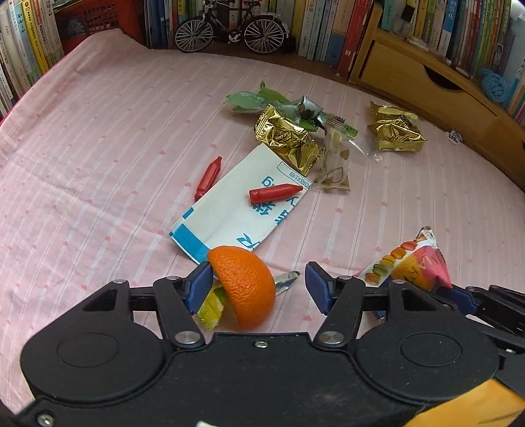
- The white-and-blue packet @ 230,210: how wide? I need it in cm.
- 5.9 cm
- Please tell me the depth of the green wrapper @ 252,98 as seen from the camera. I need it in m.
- 0.242 m
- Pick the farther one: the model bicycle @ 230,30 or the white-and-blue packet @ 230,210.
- the model bicycle
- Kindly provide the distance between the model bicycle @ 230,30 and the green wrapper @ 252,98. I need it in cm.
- 17.4 cm
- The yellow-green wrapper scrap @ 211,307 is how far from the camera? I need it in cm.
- 14.0 cm
